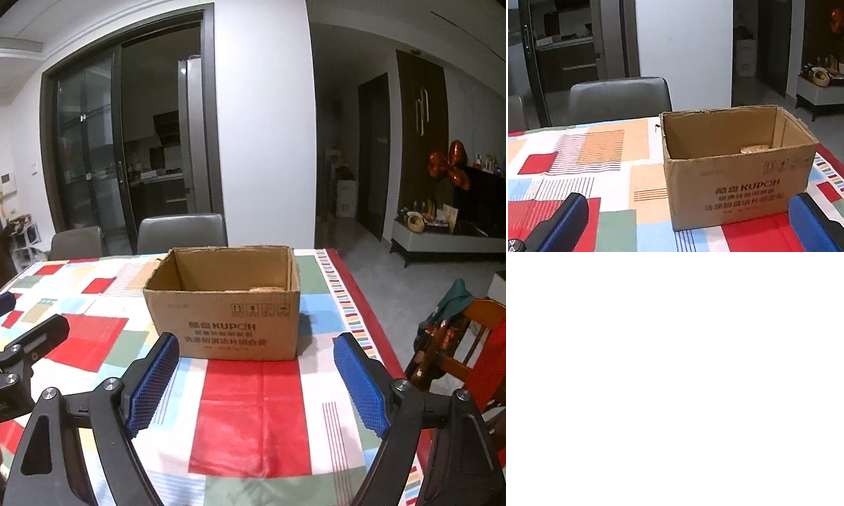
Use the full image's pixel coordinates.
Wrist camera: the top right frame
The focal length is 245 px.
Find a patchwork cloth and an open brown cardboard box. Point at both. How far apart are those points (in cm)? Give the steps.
Patchwork cloth: at (597, 237), depth ≈ 36.1 cm
Open brown cardboard box: at (739, 185), depth ≈ 34.1 cm
Gap in the image plane ≈ 24.9 cm
Depth gap = 36.1 - 34.1 = 2.0 cm
Straight-line distance = sqrt(gap in the image plane^2 + depth gap^2) = sqrt(24.9^2 + 2.0^2) = 25.0 cm
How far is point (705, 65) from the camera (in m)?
1.502
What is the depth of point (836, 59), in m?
2.358
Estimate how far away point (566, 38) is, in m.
3.068
